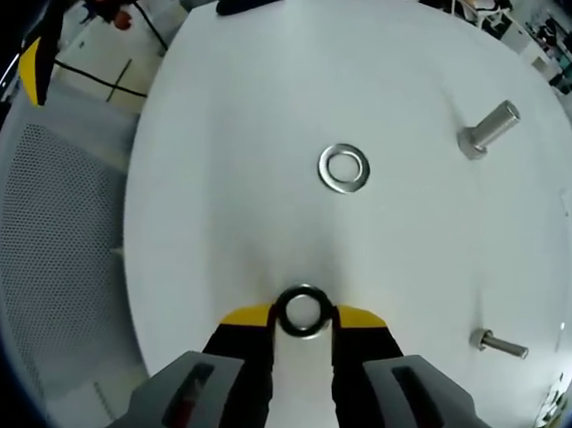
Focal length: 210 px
Input: If you measured straight from the loose washer located at <344, 167> to the surface at <372, 316> with a ruler, what would you get? (in centimeters)
Output: 9 cm
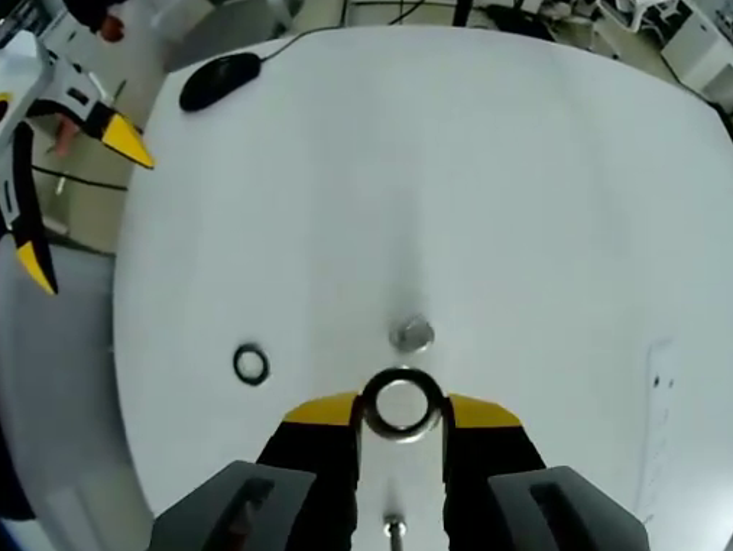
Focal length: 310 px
Input: If you measured straight from the surface at <554, 369> to the surface at <487, 321> with a ruler, what would you get? (in centimeters)
Output: 8 cm
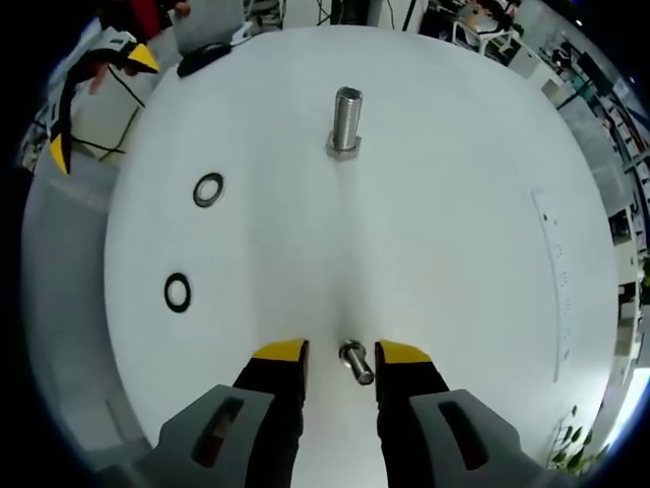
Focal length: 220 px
Input: If you measured straight from the surface at <210, 194> to the small bolt located at <355, 360> with a ruler, what would you get? (in centimeters)
Output: 18 cm
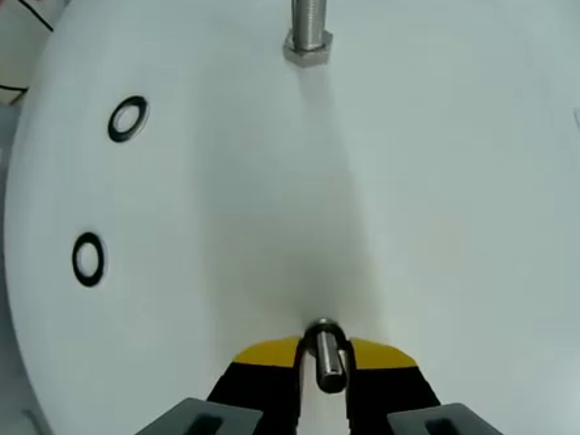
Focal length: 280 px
Input: If you measured straight from the surface at <183, 192> to the surface at <177, 342> with a ruler, what would you get? (in centimeters)
Output: 8 cm
